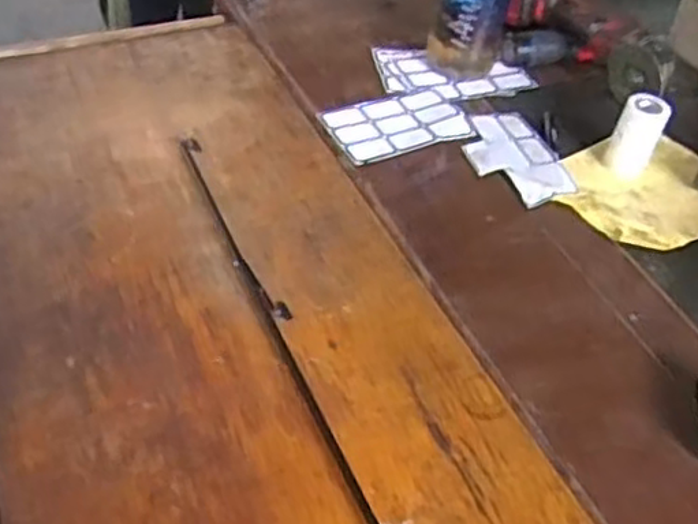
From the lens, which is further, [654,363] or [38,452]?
[654,363]

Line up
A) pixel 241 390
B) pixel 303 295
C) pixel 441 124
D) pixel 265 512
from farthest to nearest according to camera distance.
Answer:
1. pixel 441 124
2. pixel 303 295
3. pixel 241 390
4. pixel 265 512

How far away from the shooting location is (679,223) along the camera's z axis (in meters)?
1.16

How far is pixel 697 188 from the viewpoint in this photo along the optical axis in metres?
1.21

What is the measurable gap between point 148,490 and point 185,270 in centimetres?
28.7

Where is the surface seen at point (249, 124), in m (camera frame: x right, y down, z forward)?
(-0.141, -0.190, 1.191)

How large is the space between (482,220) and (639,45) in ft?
1.21

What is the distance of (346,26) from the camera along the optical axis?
1369 mm

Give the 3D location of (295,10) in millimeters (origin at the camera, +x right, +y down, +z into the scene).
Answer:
(-89, -405, 1395)

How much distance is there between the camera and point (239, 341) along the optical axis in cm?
92.7

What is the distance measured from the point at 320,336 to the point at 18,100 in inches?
22.27

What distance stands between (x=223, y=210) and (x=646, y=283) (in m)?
0.53

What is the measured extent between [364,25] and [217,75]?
0.854ft

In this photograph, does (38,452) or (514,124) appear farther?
(514,124)

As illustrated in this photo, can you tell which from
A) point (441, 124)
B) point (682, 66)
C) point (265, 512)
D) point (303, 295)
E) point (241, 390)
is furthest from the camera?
point (682, 66)

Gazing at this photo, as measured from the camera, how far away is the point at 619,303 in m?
1.04

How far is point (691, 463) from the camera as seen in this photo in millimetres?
885

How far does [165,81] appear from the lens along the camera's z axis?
4.064 ft

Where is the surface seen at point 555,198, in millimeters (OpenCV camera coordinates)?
(271, -83, 1163)

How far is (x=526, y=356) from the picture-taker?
3.119 feet

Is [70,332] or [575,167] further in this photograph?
[575,167]

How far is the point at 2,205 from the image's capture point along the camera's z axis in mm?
1015

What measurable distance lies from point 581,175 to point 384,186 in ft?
0.99
